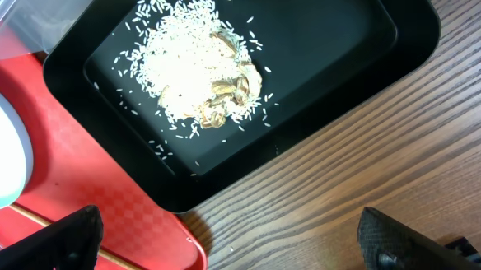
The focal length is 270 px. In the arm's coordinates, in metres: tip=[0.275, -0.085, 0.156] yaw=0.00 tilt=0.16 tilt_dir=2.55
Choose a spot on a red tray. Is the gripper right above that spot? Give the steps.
Red tray: at (79, 179)
Where the gripper would land: (254, 101)
Error right in the image: about -0.206 m
Error up in the image: about -0.106 m
Image right, in the arm's axes = (cos(yaw), sin(yaw)) = (cos(0.00), sin(0.00)) = (1.000, 0.000)
Image up, in the arm's axes = (-sin(yaw), cos(yaw)) = (0.000, 1.000)
Move = error right * image right + error up * image up = -0.206 * (1.000, 0.000) + (-0.106) * (0.000, 1.000) = (-0.206, -0.106) m
Target = tip + move = (0.275, -0.085) + (-0.206, -0.106) = (0.069, -0.191) m
Distance to move = sqrt((-0.206)^2 + (-0.106)^2) = 0.232 m
Lined up (within 0.02 m)? 0.232 >= 0.02, so no
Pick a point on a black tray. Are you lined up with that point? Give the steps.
Black tray: at (346, 28)
Where the gripper would land: (254, 101)
Error right in the image: about 0.072 m
Error up in the image: about 0.064 m
Image right, in the arm's axes = (cos(yaw), sin(yaw)) = (cos(0.00), sin(0.00)) = (1.000, 0.000)
Image up, in the arm's axes = (-sin(yaw), cos(yaw)) = (0.000, 1.000)
Move = error right * image right + error up * image up = 0.072 * (1.000, 0.000) + 0.064 * (0.000, 1.000) = (0.072, 0.064) m
Target = tip + move = (0.275, -0.085) + (0.072, 0.064) = (0.347, -0.021) m
Distance to move = sqrt(0.072^2 + 0.064^2) = 0.096 m
Lined up (within 0.02 m)? 0.096 >= 0.02, so no
